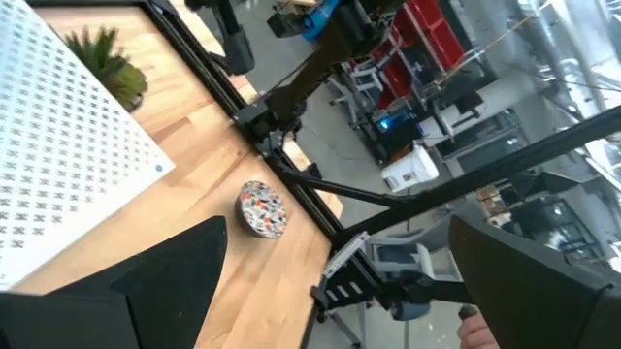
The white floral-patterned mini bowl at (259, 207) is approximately 122 millimeters in width.
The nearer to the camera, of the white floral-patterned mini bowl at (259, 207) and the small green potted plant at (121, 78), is the small green potted plant.
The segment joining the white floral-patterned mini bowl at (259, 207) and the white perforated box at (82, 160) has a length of 387 millimeters.
